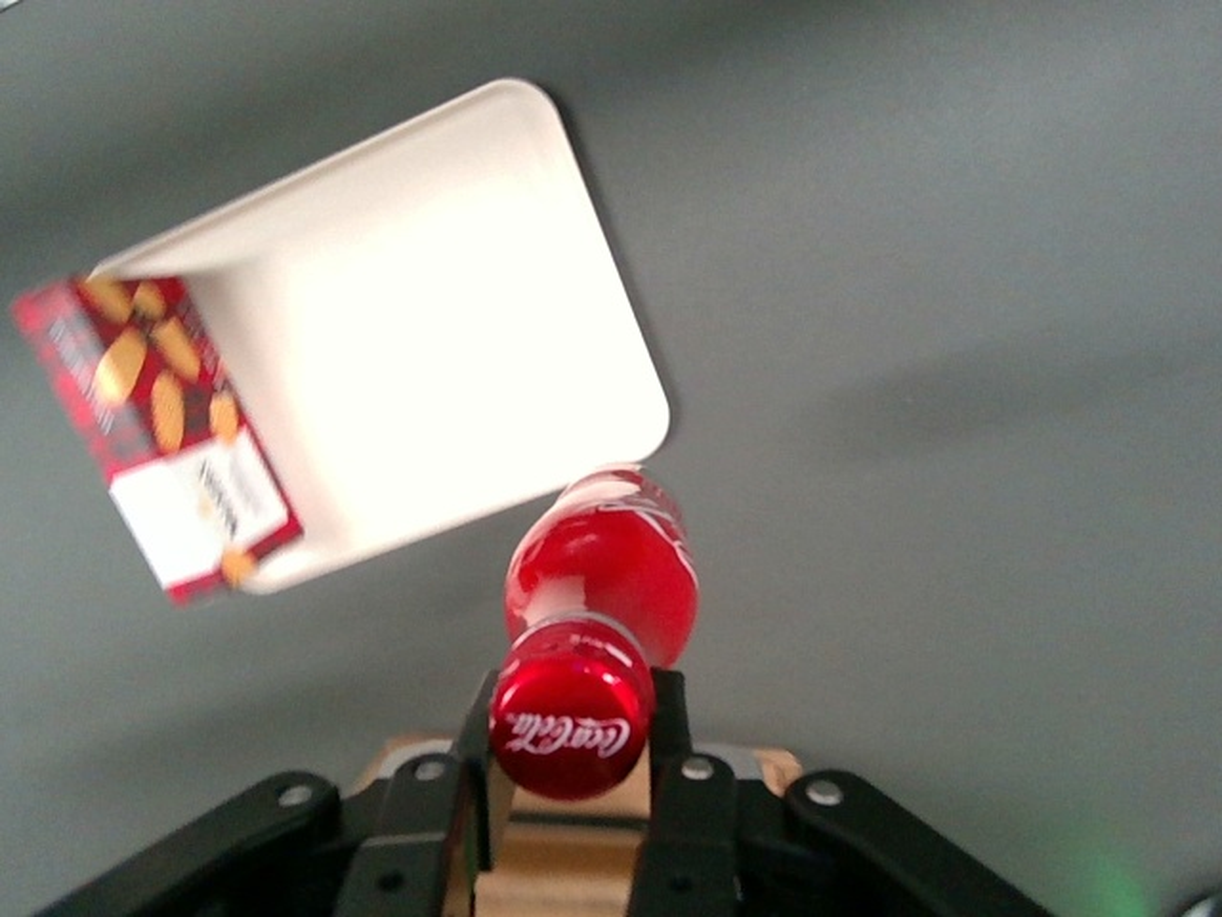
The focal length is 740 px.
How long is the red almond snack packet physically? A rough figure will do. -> Estimated 196 mm.
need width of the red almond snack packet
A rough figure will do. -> About 93 mm.
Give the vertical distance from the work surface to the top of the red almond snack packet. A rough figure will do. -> Its top is 101 mm up.
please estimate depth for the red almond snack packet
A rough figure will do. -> Around 429 mm.
